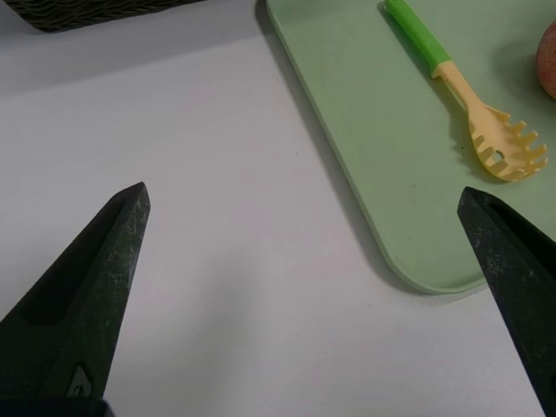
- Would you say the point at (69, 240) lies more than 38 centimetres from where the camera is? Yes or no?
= no
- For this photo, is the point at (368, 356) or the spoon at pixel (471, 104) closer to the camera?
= point at (368, 356)
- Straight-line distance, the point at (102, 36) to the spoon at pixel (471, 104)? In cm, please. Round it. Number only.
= 27
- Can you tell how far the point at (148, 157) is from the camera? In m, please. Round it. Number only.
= 0.27
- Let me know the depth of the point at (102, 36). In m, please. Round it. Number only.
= 0.31
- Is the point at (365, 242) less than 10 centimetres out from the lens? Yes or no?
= no
